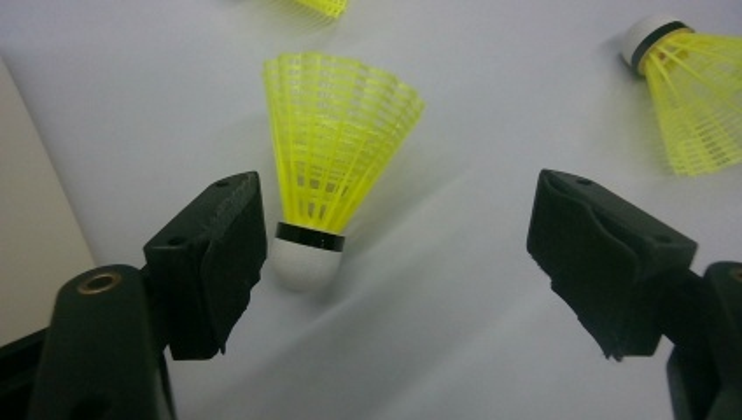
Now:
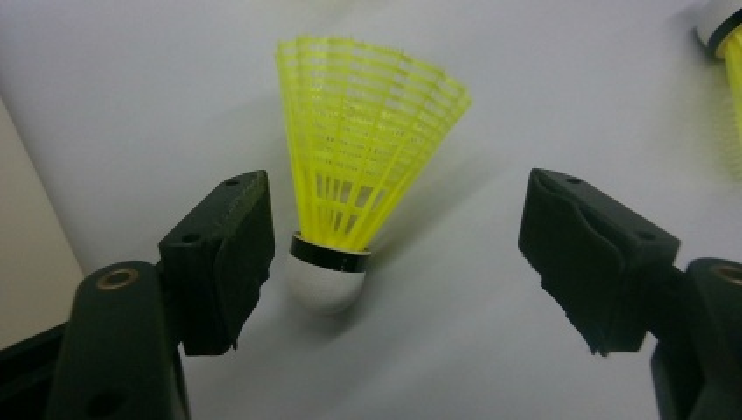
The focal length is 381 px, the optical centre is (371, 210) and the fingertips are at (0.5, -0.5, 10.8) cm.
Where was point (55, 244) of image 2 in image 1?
[73, 242]
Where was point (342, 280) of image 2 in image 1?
[321, 257]
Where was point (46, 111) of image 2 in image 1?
[65, 130]
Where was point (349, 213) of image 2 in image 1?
[325, 197]
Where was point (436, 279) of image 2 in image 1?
[407, 264]
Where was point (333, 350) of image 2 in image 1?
[314, 329]
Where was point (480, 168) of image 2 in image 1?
[442, 169]
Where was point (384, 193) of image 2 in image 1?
[353, 180]
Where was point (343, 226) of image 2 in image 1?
[320, 210]
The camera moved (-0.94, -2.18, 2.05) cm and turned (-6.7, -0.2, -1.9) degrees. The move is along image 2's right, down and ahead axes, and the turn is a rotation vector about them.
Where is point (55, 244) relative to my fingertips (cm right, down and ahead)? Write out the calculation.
Same point in image 1: (73, 242)
Lens distortion: small
Without the rotation = (73, 242) rotated by (6.7, 0.2, 1.9) degrees = (75, 188)
Parallax in y = 188 - 244 = -56 px
Pixels from centre = 188 - 210 = -22 px
Depth = (focal length × move down - pixels from centre × move ahead) / parallax = (381 × (-2.18) - (-22) × 2.05) / (-56) = (-830.58 - (-45.1)) / (-56) = -785.48 / (-56) = 14.0 cm
Right of the camera ≈ -11.8 cm
Down from the camera ≈ 1.3 cm
From the fingertips = (right, down, depth) - fingertips = (-11.8, 1.3, 14.0) - (0.5, -0.5, 10.8) = (-12.3, 1.8, 3.2) cm
If I closed now, would that point be between the fingertips? no
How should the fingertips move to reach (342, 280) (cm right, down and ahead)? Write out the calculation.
Same point in image 1: (321, 257)
Lens distortion: small
Without the rotation = (321, 257) rotated by (6.7, 0.2, 1.9) degrees = (322, 211)
Parallax in y = 211 - 280 = -69 px
Pixels from centre = 211 - 210 = 1 px
Depth = (focal length × move down - pixels from centre × move ahead) / parallax = (381 × (-2.18) - 1 × 2.05) / (-69) = (-830.58 - 2.05) / (-69) = -832.63 / (-69) = 12.1 cm
Right of the camera = (x - centre x) × depth / focal length = (342 - 371) × 12.1 / 381 = -0.9 cm
Down from the camera = (y - centre y) × depth / focal length = (280 - 210) × 12.1 / 381 = 2.2 cm
From the fingertips = (right, down, depth) - fingertips = (-0.9, 2.2, 12.1) - (0.5, -0.5, 10.8) = (-1.4, 2.7, 1.3) cm
If I closed now, would that point be between the fingertips? no
